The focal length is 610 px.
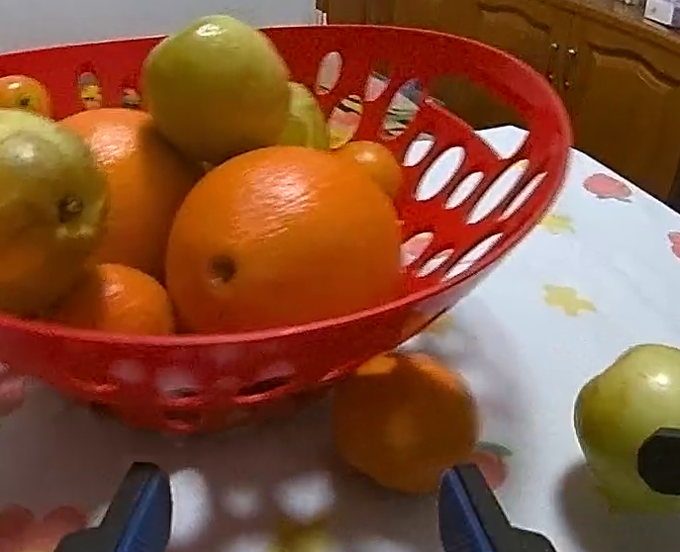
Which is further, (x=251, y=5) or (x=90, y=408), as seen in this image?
(x=251, y=5)

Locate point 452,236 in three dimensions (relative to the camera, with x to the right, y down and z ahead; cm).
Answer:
(4.1, -1.4, 21.6)

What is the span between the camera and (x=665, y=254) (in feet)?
1.065

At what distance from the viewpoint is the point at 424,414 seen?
0.536 feet

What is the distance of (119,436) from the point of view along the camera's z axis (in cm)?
19.1

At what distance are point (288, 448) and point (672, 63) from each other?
1356 millimetres

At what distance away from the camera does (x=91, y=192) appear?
0.149m

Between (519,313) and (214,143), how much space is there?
153 millimetres

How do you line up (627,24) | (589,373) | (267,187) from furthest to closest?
(627,24)
(589,373)
(267,187)

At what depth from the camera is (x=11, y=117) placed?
0.461ft

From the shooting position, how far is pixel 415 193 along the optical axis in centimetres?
25.1

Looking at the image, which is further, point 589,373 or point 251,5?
point 251,5

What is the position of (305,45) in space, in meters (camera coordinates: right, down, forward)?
(-0.016, -0.114, 0.285)

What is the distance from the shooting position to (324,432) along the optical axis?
0.664 feet

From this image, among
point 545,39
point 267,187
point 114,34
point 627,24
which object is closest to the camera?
point 267,187

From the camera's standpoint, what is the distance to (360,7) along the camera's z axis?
2.024 metres

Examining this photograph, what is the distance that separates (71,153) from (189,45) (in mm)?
64

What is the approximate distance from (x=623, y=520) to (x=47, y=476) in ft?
0.636

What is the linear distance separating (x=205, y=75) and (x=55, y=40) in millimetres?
1951

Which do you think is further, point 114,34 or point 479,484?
point 114,34

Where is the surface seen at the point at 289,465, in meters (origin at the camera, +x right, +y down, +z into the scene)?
(-0.016, 0.061, 0.190)

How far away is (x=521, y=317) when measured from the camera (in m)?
0.265

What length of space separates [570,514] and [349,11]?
7.106 feet
